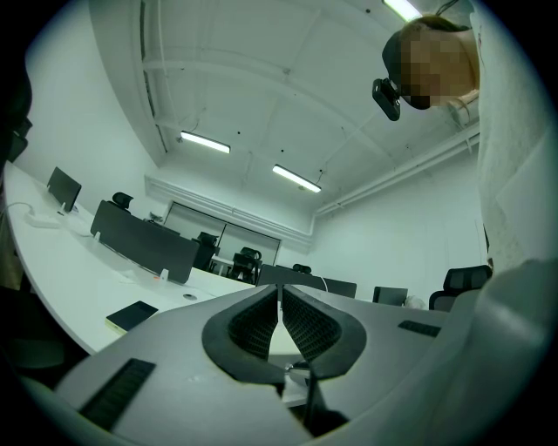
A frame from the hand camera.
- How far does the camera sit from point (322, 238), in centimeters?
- It's 384cm away.
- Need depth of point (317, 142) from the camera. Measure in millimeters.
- Approximately 2424mm.
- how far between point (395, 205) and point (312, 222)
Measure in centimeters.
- ~243cm
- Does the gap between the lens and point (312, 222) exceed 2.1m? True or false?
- True
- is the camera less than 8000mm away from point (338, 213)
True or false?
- True
